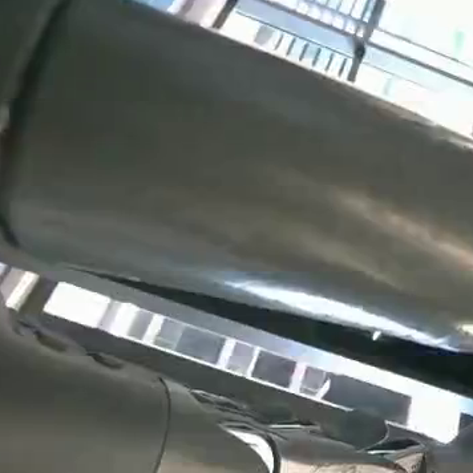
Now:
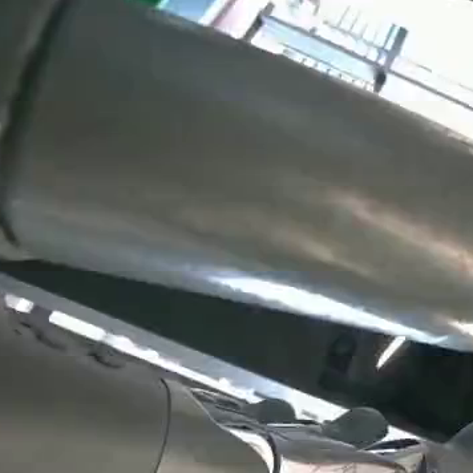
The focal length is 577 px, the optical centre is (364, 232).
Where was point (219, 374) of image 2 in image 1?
[224, 332]
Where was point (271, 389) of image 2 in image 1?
[275, 346]
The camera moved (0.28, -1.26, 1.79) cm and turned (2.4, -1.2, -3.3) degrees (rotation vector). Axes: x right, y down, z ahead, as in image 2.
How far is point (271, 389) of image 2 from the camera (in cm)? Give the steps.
Match in image 1: (275, 346)
Lens distortion: small
Without the rotation = (275, 346) rotated by (-2.4, 1.2, 3.3) degrees = (279, 366)
Shift in y = 366 - 389 = -23 px
Pixels from centre = 366 - 232 = 134 px
Depth = (focal length * move down - pixels from centre * move ahead) / shift = (577 * (-1.26) - 134 * 1.79) / (-23) = (-727.02 - 239.86) / (-23) = -966.88 / (-23) = 42.0 cm
